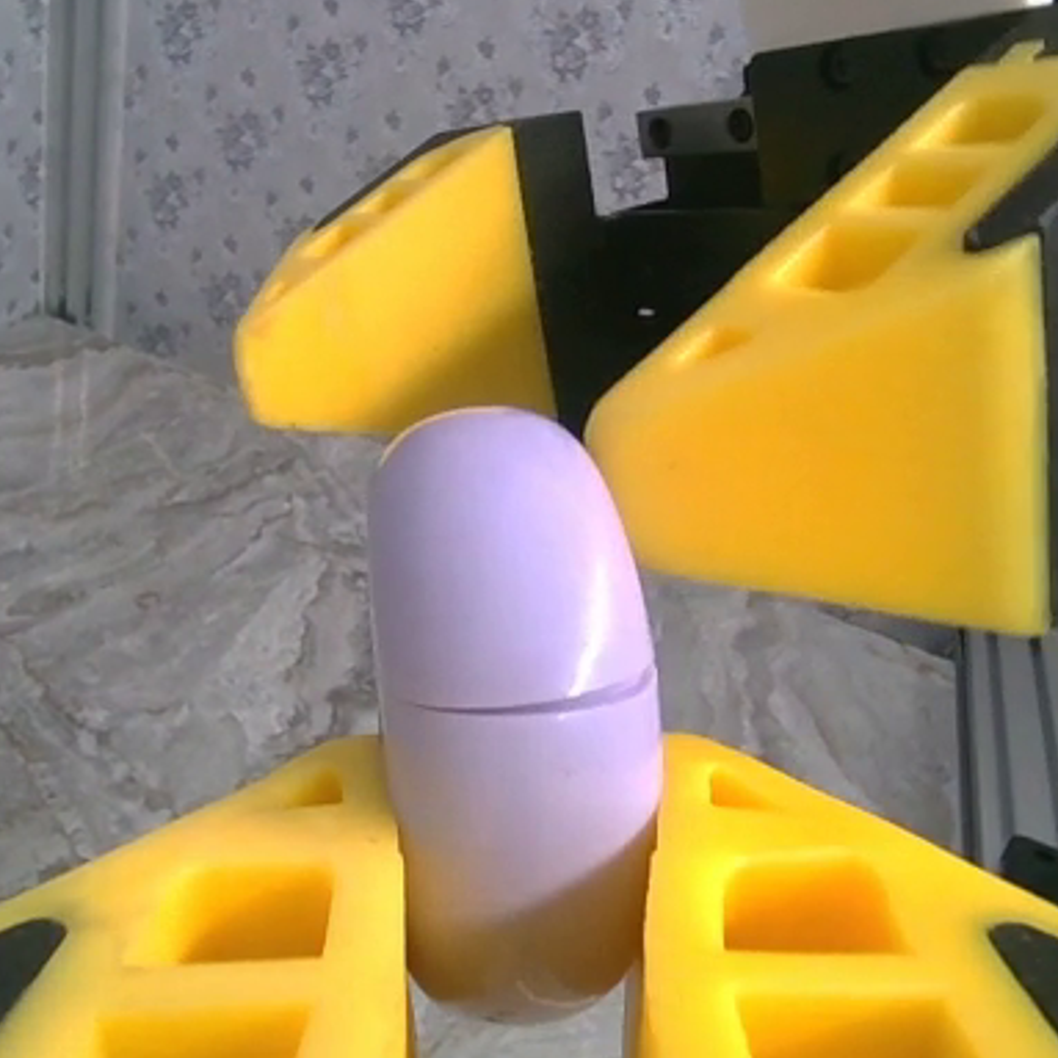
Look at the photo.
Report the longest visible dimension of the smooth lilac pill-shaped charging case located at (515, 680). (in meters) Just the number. 0.043
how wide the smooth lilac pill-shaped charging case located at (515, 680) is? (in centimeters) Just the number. 2.0
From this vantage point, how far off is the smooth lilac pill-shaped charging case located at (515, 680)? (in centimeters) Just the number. 7.1
